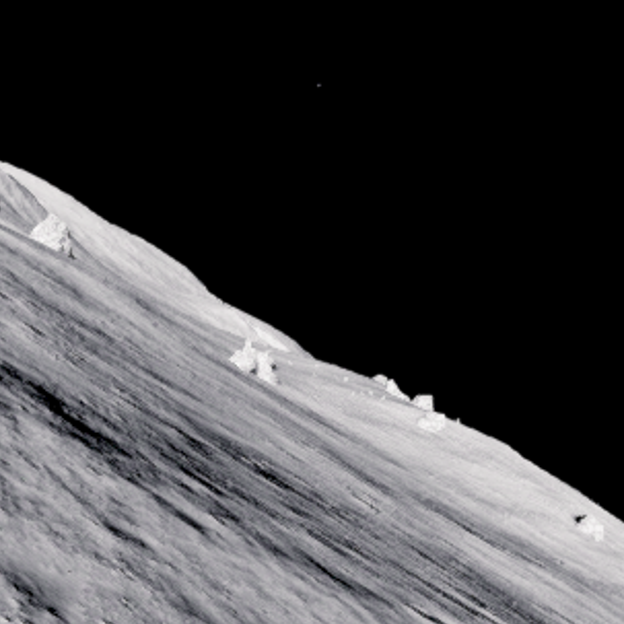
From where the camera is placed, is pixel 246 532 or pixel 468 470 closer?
pixel 246 532

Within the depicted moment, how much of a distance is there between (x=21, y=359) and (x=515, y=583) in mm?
26695

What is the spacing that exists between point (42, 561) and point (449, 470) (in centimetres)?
6922

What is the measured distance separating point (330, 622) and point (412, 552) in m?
14.1

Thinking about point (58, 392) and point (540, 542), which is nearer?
point (58, 392)

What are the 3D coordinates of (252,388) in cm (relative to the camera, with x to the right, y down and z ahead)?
(-533, 743, 5961)

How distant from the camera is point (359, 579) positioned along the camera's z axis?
52.8 feet

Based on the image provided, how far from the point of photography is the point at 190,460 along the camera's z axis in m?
19.1

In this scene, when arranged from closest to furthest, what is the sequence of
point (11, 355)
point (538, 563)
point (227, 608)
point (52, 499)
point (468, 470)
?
1. point (227, 608)
2. point (52, 499)
3. point (11, 355)
4. point (538, 563)
5. point (468, 470)

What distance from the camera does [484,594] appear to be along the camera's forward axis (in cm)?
2470

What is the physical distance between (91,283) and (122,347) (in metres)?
30.3

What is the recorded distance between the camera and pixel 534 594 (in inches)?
1289

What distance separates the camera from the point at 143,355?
39851 millimetres

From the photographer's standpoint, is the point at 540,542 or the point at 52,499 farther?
the point at 540,542

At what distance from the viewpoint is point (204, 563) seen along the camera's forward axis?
11274mm

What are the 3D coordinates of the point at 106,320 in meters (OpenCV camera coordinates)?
(-14.15, 1.09, 46.64)

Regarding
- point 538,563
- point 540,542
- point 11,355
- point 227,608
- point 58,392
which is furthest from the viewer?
point 540,542

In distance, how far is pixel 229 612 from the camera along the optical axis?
969cm

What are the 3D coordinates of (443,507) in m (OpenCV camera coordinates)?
(10.38, 15.56, 49.32)

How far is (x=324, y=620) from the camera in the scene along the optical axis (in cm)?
1163

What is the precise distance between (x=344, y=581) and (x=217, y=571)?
508 cm

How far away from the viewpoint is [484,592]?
25194 millimetres

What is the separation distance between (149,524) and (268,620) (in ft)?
9.87
